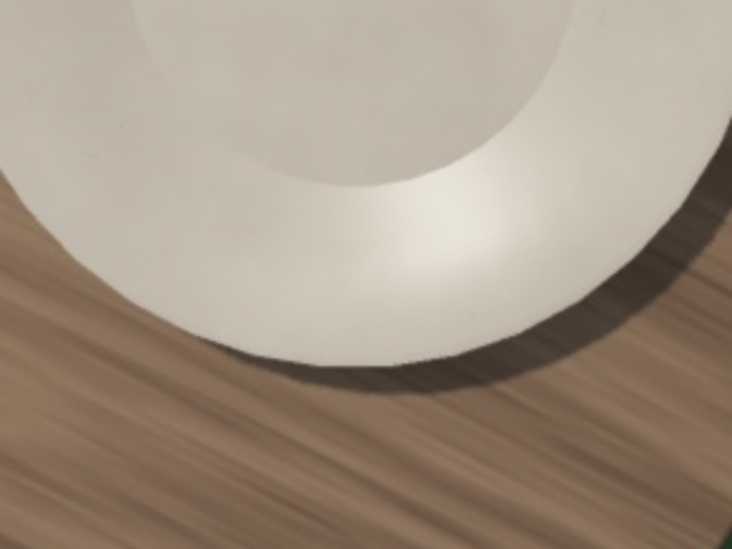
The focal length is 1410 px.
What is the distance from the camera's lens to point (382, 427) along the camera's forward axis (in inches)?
15.42

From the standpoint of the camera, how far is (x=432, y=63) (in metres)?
0.358

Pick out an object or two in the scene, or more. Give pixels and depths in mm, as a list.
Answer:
- plate [349, 1]: 356 mm

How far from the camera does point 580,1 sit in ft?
1.149

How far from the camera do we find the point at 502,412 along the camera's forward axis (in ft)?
1.272

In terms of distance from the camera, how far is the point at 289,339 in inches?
14.25

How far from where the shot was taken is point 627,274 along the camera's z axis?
374 mm

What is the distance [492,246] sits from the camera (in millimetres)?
360
